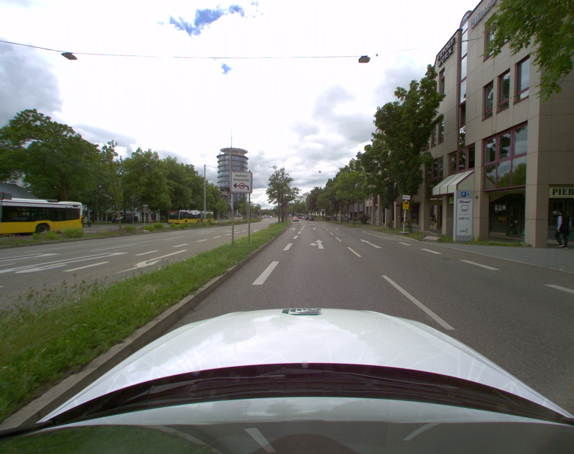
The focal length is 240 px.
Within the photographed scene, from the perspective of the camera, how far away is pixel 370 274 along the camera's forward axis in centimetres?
637

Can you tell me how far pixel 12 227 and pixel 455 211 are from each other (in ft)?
106

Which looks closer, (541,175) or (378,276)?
(378,276)

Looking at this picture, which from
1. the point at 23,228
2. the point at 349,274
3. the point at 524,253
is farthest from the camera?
the point at 23,228

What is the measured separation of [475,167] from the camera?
15.2 meters

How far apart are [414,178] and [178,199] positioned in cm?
5196

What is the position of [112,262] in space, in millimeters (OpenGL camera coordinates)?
(-6138, -1219, -8818)

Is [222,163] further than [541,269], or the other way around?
[222,163]

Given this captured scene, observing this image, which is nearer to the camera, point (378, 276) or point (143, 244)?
point (378, 276)

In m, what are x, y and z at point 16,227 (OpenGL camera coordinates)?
(-21.79, 0.01, -20.46)

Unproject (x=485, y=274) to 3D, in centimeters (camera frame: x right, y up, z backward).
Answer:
(518, -122, -605)

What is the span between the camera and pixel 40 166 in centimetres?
2696

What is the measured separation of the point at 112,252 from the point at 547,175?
20879 mm

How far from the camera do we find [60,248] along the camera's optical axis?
1373cm

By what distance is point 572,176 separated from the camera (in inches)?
421

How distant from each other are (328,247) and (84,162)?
32.7 metres

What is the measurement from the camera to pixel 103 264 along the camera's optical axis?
337 inches

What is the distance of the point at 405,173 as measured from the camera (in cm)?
1939

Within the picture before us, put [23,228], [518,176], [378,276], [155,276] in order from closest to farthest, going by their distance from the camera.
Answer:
1. [155,276]
2. [378,276]
3. [518,176]
4. [23,228]

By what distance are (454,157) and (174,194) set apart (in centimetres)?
5744

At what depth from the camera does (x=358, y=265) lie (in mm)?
7545

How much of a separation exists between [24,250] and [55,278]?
10.0m

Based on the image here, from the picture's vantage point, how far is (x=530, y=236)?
11332mm
